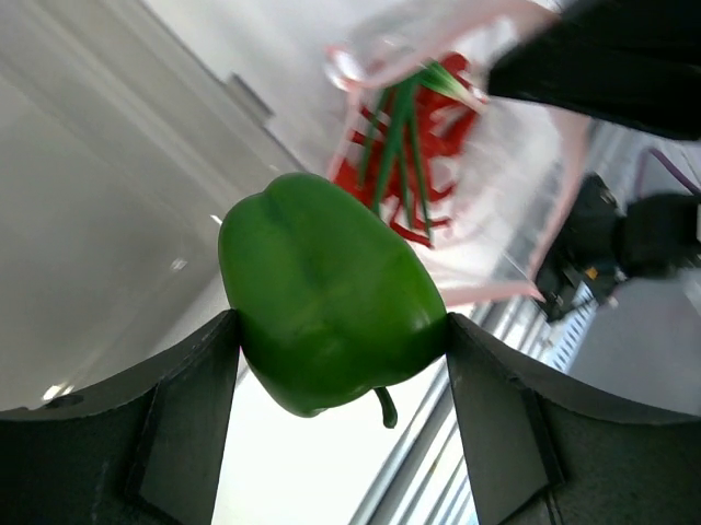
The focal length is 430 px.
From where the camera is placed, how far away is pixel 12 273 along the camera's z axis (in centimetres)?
27.8

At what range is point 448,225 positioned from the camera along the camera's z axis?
0.446m

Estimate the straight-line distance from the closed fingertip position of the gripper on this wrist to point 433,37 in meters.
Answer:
0.124

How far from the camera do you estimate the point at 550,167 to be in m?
0.529

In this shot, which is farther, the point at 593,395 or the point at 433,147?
the point at 433,147

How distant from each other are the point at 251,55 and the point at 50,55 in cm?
14.3

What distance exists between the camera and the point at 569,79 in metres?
0.158

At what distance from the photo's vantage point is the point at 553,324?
51.8cm

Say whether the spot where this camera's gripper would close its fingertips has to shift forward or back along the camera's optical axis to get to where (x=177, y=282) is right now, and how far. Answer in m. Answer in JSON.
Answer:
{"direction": "forward", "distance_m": 0.176}

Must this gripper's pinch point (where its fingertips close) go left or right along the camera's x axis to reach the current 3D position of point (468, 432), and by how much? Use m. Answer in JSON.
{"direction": "right", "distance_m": 0.035}

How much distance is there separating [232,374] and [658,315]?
0.703m

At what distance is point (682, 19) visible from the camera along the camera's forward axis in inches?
5.22

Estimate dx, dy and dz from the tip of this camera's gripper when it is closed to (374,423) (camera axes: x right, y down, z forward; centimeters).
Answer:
(2.3, 13.0, 25.3)

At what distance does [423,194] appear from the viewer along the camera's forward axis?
385 mm

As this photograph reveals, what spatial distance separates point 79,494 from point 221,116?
32.9 cm

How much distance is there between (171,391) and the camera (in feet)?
0.281

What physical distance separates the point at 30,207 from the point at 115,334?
0.102 m

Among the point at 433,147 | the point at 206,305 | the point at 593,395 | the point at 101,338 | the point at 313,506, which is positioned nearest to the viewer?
the point at 593,395

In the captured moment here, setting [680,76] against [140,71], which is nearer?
[680,76]

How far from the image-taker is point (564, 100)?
0.165 metres

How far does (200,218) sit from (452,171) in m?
0.264

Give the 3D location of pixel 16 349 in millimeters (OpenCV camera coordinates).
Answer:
(-221, 55, 278)

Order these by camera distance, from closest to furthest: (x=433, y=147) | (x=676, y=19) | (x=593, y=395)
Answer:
(x=593, y=395) < (x=676, y=19) < (x=433, y=147)

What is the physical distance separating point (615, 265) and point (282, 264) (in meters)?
0.470

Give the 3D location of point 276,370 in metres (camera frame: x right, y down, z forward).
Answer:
(-0.024, 0.033, 0.134)

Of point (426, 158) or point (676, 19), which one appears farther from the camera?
point (426, 158)

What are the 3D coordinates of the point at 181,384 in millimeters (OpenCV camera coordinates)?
(-37, 25, 91)
